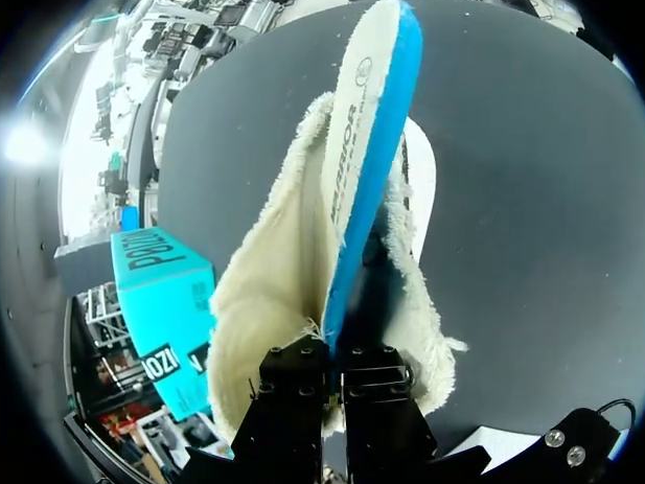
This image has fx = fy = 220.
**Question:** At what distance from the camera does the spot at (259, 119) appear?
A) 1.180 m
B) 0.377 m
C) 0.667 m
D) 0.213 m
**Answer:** D)

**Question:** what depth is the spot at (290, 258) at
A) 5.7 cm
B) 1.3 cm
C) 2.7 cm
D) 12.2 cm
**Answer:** D)

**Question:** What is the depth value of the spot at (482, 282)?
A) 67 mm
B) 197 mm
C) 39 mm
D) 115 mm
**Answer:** D)

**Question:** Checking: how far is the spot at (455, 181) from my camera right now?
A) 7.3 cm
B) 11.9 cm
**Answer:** B)

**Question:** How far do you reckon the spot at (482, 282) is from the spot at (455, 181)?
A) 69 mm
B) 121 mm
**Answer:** A)

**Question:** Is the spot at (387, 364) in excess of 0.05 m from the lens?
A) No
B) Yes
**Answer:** B)

